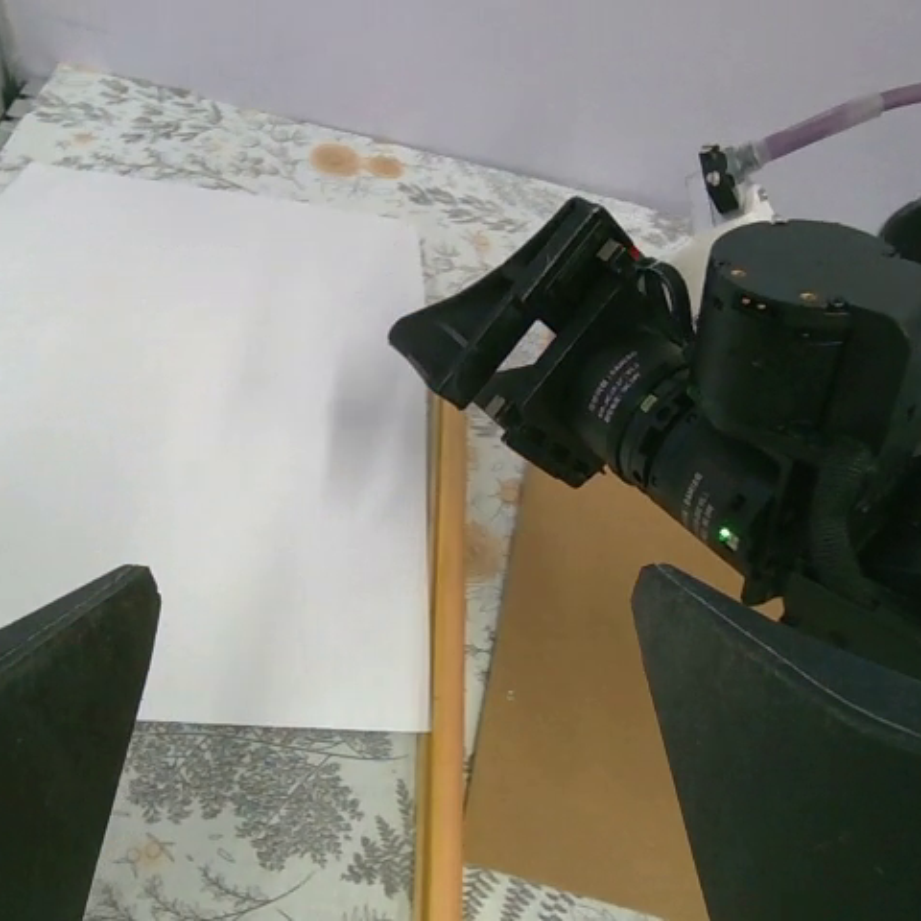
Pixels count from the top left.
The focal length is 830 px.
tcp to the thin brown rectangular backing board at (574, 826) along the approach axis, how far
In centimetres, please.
4.8 centimetres forward.
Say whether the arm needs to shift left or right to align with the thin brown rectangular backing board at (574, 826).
It's right for the thin brown rectangular backing board at (574, 826).
